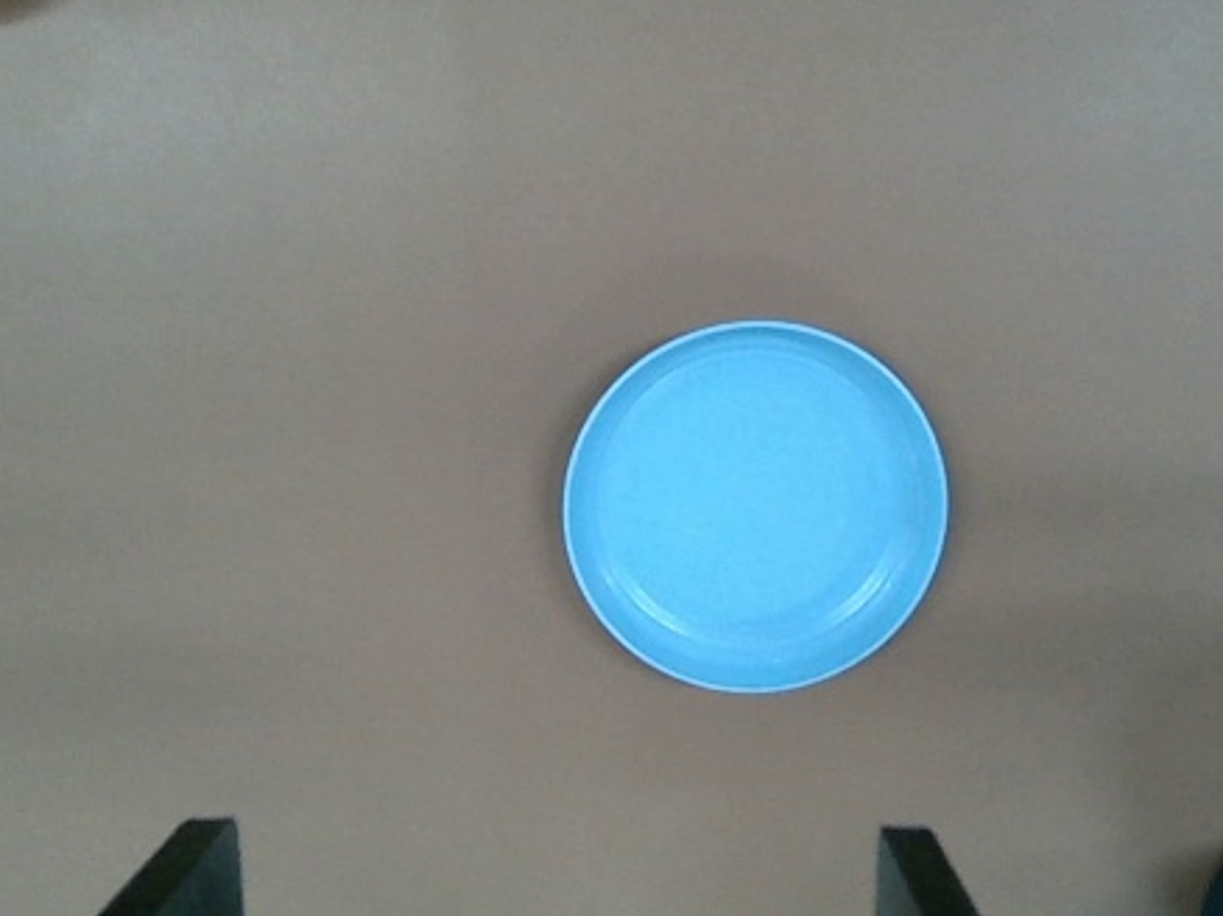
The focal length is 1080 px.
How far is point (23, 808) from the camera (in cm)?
62.8
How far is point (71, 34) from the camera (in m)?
0.540
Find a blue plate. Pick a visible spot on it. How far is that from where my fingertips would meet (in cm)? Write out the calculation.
Where the fingertips would meet: at (569, 853), depth ≈ 16.4 cm
Blue plate: at (755, 481), depth ≈ 57.8 cm
Ahead = object depth − fingertip depth = 57.8 − 16.4 = 41.4 cm
Right of the fingertips ≈ 7.2 cm
Down from the fingertips ≈ -4.8 cm
Straight-line distance = √(ahead² + right² + down²) = √(41.4² + 7.2² + (-4.8)²) = 42.3 cm
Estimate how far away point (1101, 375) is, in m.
0.570
